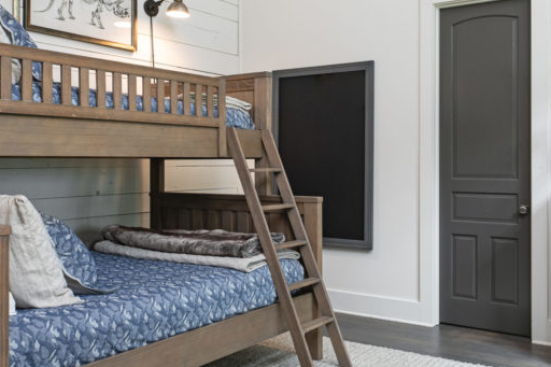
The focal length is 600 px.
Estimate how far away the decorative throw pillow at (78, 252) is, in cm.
251.4
